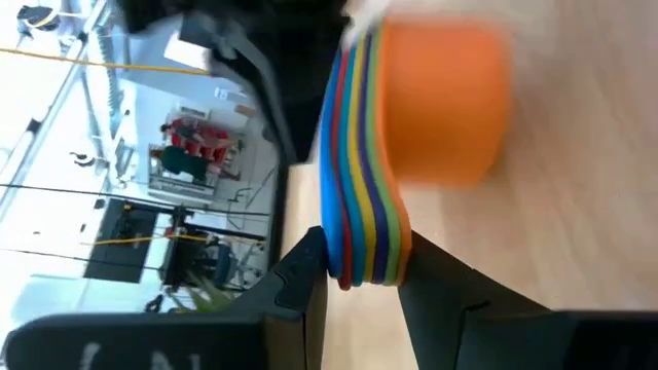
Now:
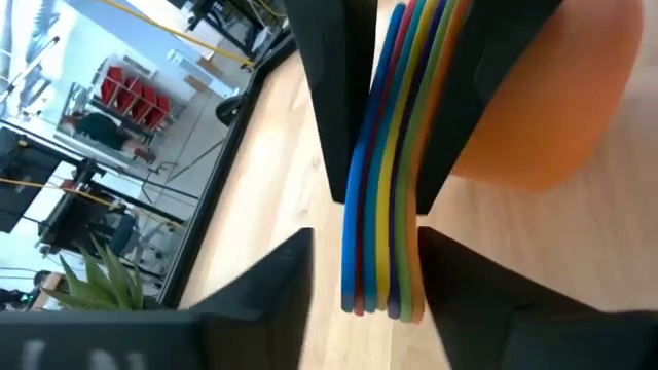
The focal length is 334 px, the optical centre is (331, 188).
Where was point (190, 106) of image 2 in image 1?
[247, 132]
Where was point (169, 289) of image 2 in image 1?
hidden
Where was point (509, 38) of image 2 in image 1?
moved
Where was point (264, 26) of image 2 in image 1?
hidden
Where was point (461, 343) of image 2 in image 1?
on the gripper
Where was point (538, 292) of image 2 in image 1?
on the gripper
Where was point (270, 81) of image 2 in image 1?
hidden
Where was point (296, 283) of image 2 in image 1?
on the gripper
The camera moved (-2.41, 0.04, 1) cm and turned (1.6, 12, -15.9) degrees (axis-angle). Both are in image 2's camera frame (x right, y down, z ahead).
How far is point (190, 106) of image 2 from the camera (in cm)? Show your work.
In image 1: (247, 132)
Lens distortion: small
With the camera's turn undone = (247, 132) rotated by (-1.6, -12, 15.9) degrees = (188, 105)
Disparity in x = 188 - 190 = -2 px, too small to triangulate
Depth ~ 425.8 cm
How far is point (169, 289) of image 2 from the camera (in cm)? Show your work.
In image 1: hidden, so can't triangulate
Depth ~ 37.3 cm
